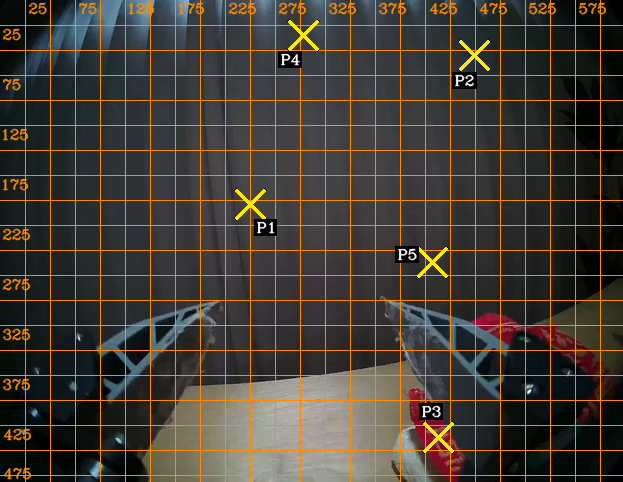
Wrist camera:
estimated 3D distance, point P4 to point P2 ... 761mm
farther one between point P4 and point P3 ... point P4
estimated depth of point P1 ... 862mm
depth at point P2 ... 840mm
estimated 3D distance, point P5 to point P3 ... 838mm
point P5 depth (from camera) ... 896mm
